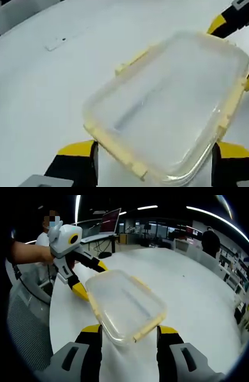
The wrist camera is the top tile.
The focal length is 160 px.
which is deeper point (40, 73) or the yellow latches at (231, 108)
I'd go with point (40, 73).
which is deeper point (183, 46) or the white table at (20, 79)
I'd go with the white table at (20, 79).
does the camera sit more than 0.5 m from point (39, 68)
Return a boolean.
False
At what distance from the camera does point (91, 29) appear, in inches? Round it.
Its depth is about 17 in.
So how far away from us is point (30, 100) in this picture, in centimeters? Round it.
I'd say 27 cm.
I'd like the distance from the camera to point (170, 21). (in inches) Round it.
It's roughly 15 in from the lens.
